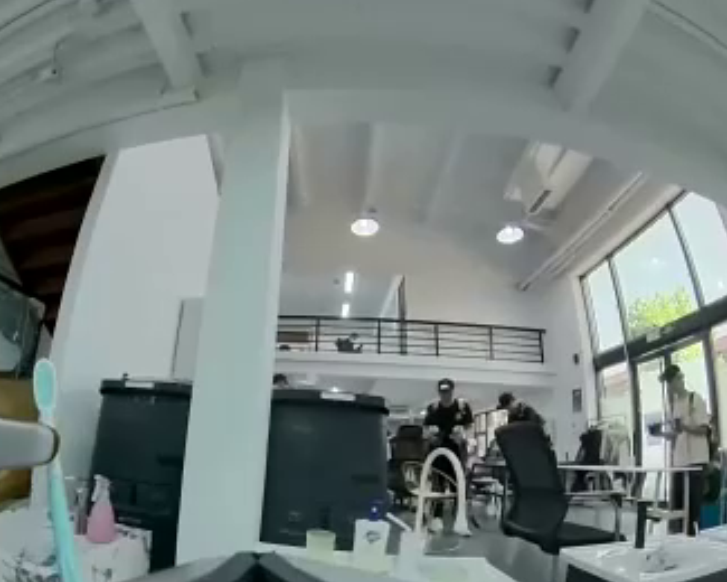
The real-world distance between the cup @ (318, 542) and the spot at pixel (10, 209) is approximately 3.2 metres.
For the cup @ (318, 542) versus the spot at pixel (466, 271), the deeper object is the spot at pixel (466, 271).
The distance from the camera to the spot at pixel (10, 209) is 1.8 metres.
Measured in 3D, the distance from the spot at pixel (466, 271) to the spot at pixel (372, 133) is 3.5 metres.
